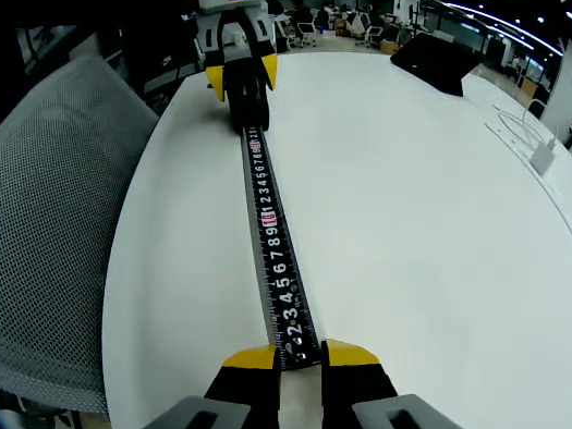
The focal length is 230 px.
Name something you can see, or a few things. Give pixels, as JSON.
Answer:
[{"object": "grey mesh chair", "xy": [31, 241]}]

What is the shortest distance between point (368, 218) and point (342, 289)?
0.06 meters

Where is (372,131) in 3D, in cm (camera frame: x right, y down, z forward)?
(10.3, -10.3, 25.5)

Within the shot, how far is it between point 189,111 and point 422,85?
0.47 metres

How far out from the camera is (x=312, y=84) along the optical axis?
1.192ft

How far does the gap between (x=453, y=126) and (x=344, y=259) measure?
0.30 metres

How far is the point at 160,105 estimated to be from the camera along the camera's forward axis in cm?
128.3

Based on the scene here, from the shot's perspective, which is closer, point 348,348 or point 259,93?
point 348,348

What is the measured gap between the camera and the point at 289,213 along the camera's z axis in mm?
183

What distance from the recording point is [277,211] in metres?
0.17

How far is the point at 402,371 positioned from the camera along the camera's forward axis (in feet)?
0.34

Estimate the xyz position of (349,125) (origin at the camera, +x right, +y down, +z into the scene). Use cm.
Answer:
(7.7, -11.1, 26.4)

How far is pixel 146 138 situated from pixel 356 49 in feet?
15.26

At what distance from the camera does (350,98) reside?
318mm

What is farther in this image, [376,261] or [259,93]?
[259,93]

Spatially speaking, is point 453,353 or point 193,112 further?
point 193,112

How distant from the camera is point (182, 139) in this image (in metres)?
0.28

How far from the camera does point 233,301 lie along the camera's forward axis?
142 mm
